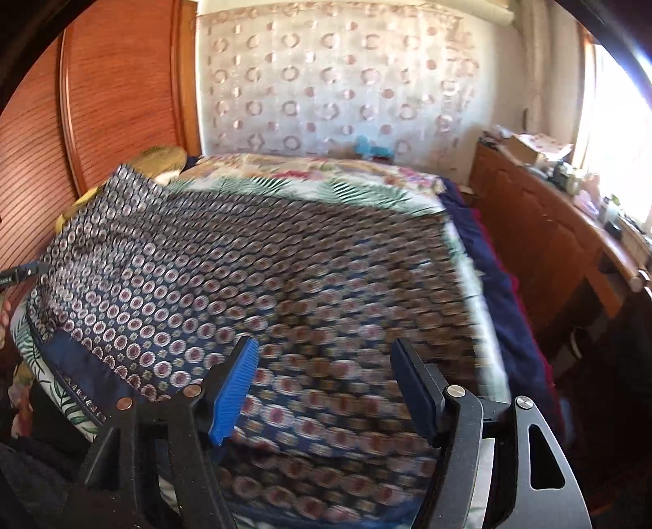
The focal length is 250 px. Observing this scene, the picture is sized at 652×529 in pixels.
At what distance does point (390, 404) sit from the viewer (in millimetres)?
197

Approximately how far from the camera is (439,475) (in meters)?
0.044

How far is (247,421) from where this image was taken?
19.2 centimetres

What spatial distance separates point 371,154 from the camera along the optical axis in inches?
66.86

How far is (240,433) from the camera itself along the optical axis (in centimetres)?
18.5

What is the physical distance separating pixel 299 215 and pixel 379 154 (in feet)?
5.257

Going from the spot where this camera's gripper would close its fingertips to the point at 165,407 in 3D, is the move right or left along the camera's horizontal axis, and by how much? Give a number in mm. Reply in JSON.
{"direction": "left", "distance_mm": 53}

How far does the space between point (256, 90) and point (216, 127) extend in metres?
0.481

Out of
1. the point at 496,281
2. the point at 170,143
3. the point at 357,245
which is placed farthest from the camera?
the point at 170,143

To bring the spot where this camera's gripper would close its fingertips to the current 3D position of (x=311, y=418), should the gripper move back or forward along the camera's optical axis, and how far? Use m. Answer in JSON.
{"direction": "forward", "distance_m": 0.067}

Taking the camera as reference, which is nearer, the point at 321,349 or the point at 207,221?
the point at 321,349

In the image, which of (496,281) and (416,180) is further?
(416,180)

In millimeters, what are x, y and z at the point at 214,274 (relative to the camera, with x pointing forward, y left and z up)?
(304, 136, 9)

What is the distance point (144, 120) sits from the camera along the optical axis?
29.30 inches

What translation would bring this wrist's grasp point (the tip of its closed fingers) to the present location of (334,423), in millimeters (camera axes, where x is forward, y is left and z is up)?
(63, -8, -82)

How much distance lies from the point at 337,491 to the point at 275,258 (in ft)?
0.892

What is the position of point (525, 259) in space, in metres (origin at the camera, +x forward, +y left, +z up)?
(1.097, -1.113, 0.125)

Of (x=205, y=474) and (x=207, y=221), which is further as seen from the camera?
(x=207, y=221)

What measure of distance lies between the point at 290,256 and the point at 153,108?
1.132 meters

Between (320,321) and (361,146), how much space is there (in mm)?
1841

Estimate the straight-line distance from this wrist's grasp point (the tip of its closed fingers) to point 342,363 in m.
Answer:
0.105

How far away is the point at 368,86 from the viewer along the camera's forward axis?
57.65 inches

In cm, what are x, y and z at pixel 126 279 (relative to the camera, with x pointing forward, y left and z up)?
(28.8, 28.0, 0.4)

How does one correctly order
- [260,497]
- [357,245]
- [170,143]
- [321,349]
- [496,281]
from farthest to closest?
[170,143]
[496,281]
[357,245]
[321,349]
[260,497]

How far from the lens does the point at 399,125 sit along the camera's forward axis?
162.6 centimetres

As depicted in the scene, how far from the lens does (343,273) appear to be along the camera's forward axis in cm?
30.7

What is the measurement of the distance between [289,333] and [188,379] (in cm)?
11.2
